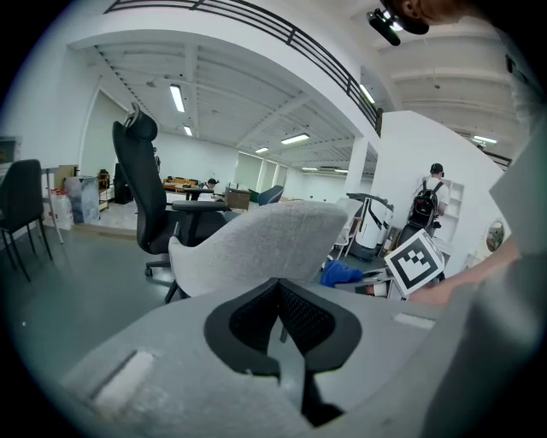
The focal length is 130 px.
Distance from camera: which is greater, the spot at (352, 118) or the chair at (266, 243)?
The spot at (352, 118)
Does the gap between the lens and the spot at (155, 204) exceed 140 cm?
Nope
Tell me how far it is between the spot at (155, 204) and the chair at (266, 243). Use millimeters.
About 813 mm
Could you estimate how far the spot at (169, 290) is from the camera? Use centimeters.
About 57.7 cm
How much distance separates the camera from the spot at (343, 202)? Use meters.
About 1.588 m
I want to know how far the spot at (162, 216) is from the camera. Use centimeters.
About 77.0 cm
